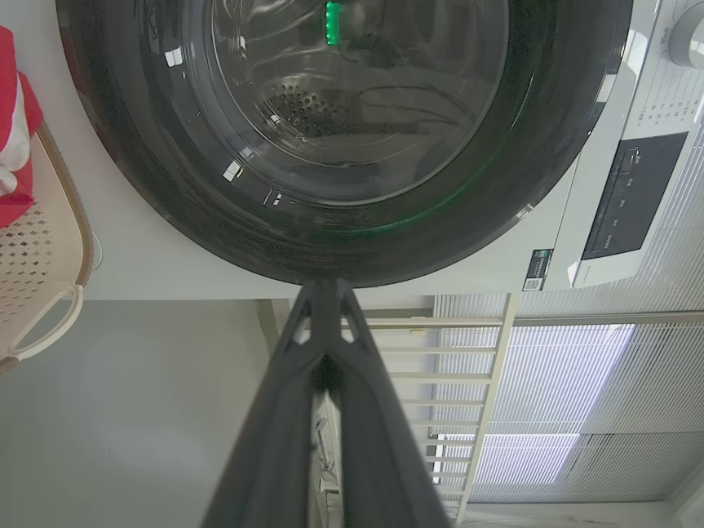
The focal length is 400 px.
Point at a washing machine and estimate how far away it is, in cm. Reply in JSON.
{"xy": [395, 113], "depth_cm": 43.1}
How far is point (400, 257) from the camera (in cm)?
46.7
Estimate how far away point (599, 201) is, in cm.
47.1
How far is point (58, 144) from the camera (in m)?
0.45
